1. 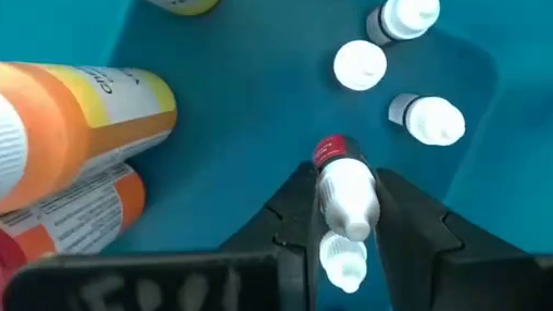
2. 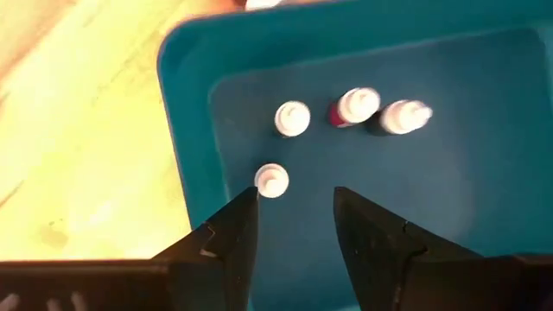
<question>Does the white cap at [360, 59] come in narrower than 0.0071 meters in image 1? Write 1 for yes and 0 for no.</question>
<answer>0</answer>
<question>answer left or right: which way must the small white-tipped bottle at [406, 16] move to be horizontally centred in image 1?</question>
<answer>left</answer>
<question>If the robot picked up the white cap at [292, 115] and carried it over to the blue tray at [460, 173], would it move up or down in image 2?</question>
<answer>down</answer>
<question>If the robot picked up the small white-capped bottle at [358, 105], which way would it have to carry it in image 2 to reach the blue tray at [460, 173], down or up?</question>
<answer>down</answer>
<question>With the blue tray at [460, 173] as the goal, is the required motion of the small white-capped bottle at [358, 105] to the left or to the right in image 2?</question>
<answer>right</answer>
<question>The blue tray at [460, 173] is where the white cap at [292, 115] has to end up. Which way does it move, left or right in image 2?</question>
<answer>right</answer>
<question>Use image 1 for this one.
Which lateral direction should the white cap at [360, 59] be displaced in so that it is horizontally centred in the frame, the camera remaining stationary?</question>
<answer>left</answer>
